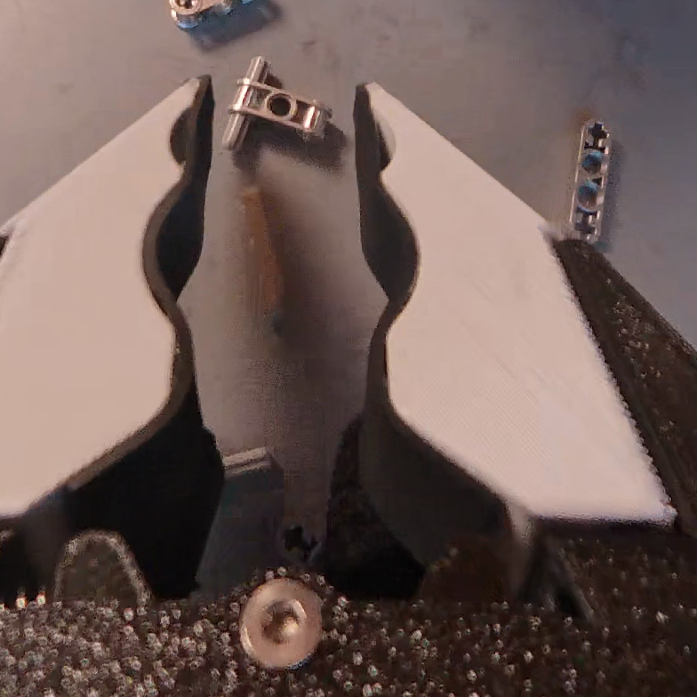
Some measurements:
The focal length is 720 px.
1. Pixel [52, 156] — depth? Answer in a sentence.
The distance between the lens and pixel [52, 156] is 0.153 m.
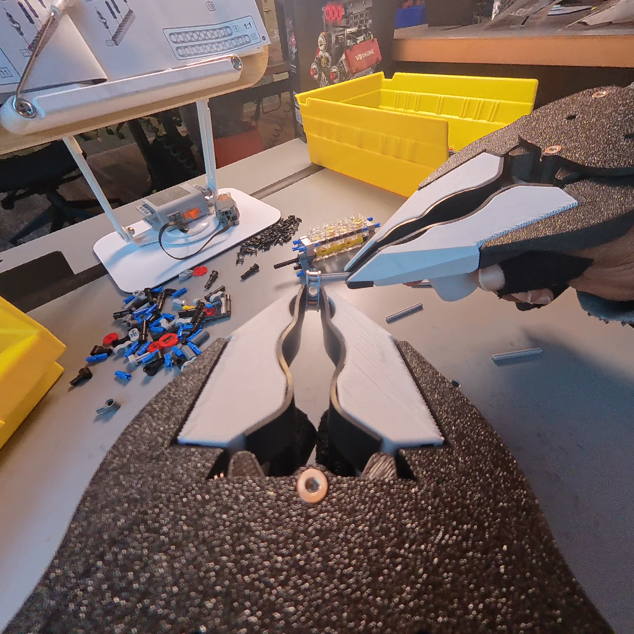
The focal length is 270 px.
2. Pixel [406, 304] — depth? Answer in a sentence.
The distance between the lens and pixel [406, 304] is 0.259 m.
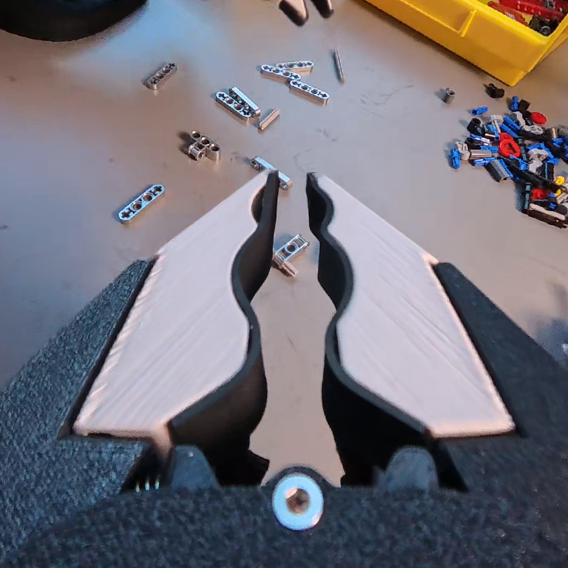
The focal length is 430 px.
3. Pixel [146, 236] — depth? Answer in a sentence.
The distance between the lens and pixel [146, 236] is 0.234 m.
